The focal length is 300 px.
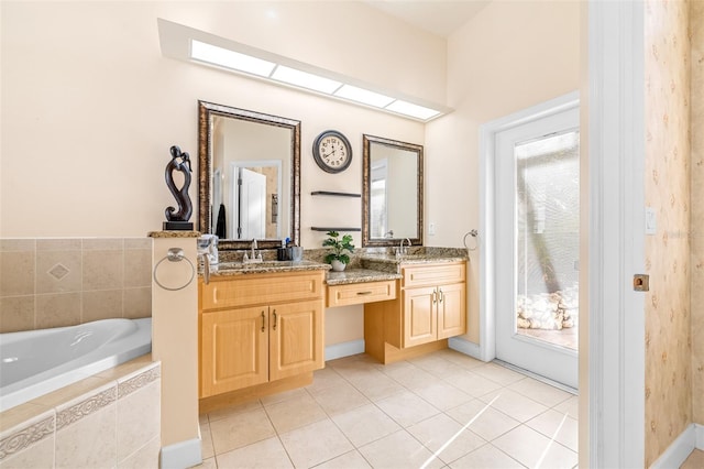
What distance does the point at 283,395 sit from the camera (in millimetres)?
2145

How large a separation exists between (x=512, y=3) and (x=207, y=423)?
12.6ft

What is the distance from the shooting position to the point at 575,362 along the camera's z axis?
216 centimetres

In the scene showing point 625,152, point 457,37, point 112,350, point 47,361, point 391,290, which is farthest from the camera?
point 457,37

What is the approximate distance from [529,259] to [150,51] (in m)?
3.20

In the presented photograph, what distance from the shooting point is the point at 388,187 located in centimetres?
306

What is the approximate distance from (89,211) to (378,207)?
2.21m

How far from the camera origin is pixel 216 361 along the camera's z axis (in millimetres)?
1784

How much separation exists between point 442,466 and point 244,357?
1.23m

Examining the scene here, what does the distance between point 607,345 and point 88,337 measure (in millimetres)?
2534

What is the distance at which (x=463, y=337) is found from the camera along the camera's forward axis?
9.53 feet

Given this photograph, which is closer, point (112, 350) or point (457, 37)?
point (112, 350)

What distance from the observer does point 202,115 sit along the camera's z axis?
2188mm

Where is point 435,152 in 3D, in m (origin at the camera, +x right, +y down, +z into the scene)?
(0.89, -0.88, 3.23)

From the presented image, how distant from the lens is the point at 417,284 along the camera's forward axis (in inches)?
103

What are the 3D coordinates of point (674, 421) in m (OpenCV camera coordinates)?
(1.59, 0.92, 1.49)

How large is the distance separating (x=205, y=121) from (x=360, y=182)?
140 centimetres

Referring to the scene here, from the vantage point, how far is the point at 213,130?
88.2 inches

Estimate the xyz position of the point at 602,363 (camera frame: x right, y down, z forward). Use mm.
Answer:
(957, 494, 1157)

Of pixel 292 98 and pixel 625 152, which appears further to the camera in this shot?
pixel 292 98

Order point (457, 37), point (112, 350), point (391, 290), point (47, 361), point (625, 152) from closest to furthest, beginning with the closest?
point (625, 152) < point (112, 350) < point (47, 361) < point (391, 290) < point (457, 37)

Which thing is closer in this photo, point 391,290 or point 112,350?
point 112,350

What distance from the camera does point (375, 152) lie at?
3.01m
